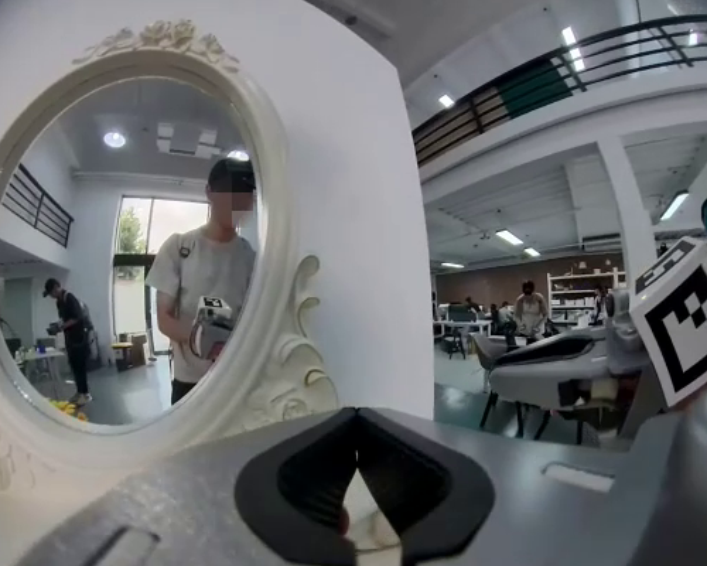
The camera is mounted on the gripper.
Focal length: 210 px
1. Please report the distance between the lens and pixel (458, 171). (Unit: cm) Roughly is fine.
225cm
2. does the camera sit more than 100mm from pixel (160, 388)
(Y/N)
Y
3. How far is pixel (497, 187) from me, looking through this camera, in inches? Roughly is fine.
90in
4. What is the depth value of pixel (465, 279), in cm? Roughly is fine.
466cm
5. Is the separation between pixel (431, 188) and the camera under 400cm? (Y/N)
Y
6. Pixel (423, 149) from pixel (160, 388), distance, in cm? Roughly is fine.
360cm
